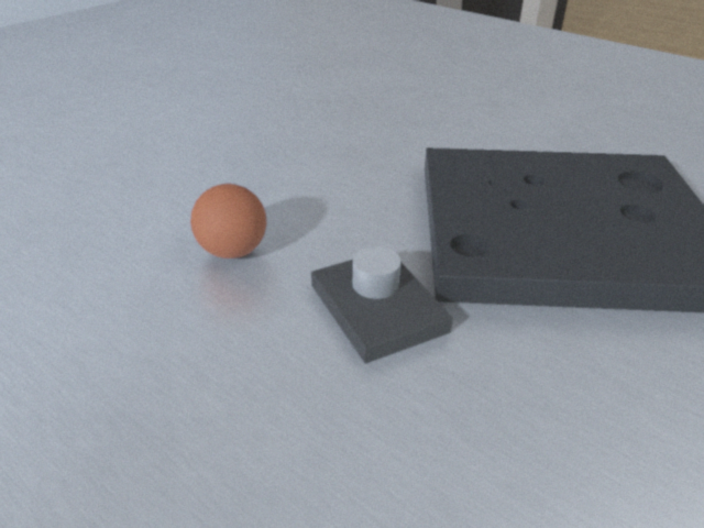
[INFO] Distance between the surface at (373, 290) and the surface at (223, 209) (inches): 3.4
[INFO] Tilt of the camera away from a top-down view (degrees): 52
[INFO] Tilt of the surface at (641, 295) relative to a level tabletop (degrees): 90
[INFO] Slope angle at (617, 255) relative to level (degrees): 0
